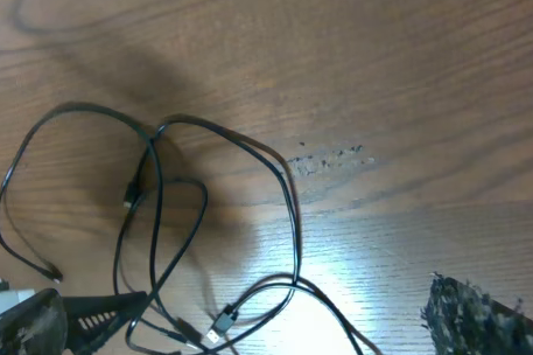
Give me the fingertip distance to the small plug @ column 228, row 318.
About 28.8 cm.
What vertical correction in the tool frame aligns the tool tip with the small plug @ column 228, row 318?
Down: 19.9 cm.
